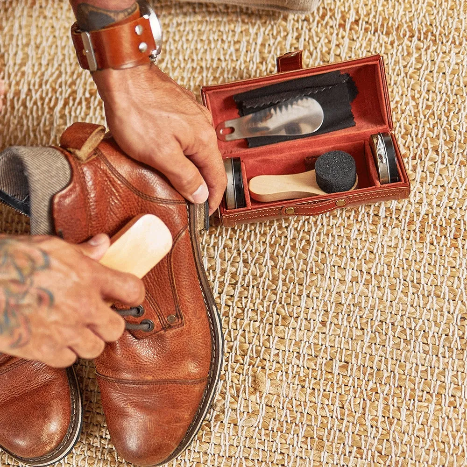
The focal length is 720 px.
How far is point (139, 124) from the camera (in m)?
0.65
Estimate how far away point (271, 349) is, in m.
0.78
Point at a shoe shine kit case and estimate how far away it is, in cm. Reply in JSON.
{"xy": [312, 143], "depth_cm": 77.7}
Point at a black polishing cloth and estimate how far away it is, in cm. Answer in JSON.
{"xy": [298, 88], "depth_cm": 77.8}
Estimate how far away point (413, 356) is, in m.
0.77
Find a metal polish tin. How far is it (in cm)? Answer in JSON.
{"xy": [234, 184], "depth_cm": 74.7}
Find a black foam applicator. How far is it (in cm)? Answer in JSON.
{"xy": [336, 172], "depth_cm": 74.0}
